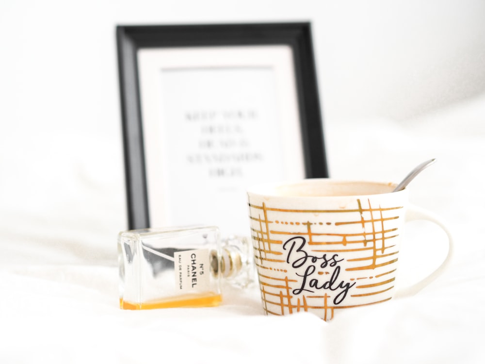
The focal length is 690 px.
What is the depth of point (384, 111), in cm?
75.9
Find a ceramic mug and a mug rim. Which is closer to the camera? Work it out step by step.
Ceramic mug: at (330, 244), depth ≈ 41.0 cm
Mug rim: at (310, 182), depth ≈ 48.5 cm
Comparison: 41.0 < 48.5
Answer: ceramic mug
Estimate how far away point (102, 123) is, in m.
0.792
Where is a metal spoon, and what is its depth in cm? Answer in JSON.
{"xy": [413, 174], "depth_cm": 43.8}
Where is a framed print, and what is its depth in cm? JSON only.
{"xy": [215, 119], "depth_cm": 63.7}
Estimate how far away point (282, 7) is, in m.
0.816
